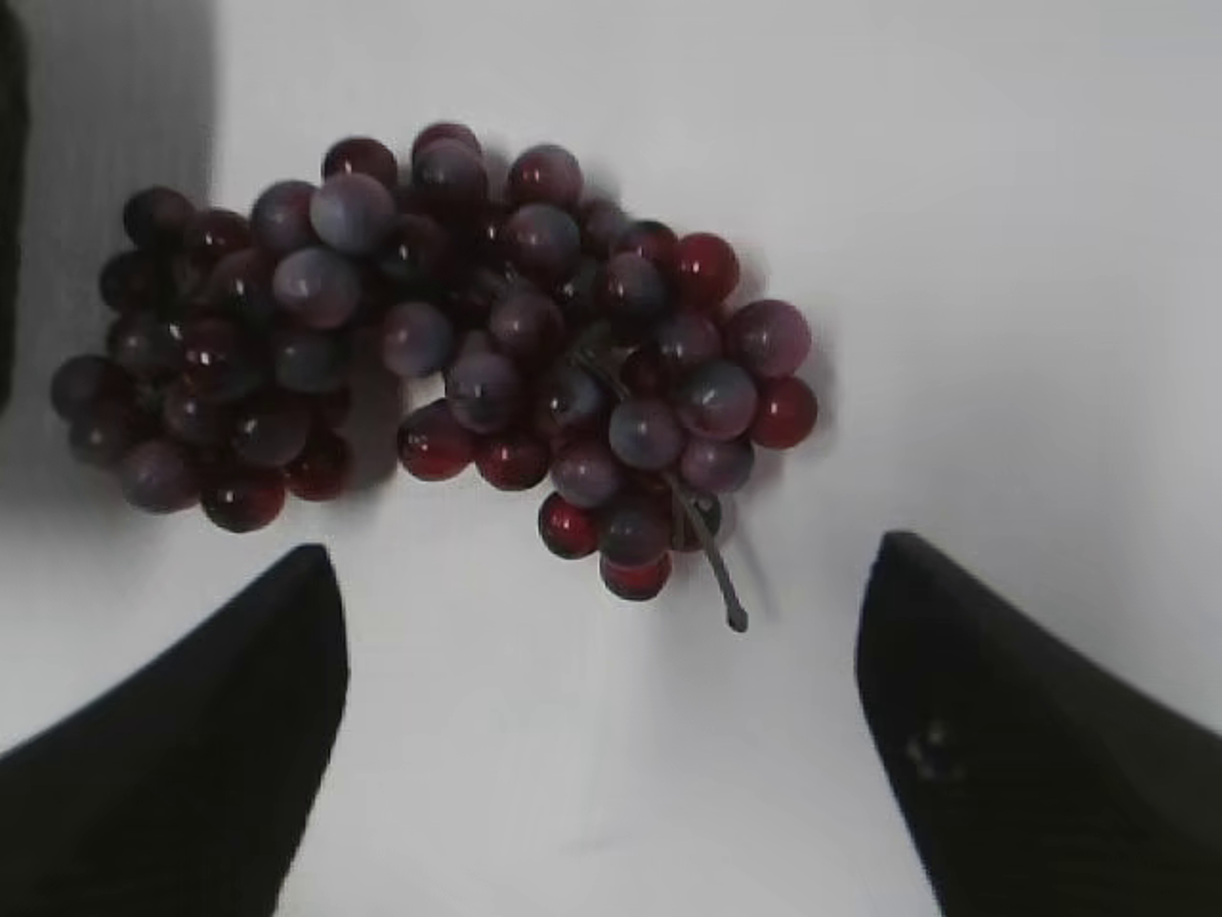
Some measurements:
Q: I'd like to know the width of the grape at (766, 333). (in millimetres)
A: Approximately 19mm
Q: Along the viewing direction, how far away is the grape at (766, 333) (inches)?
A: Approximately 8.4in
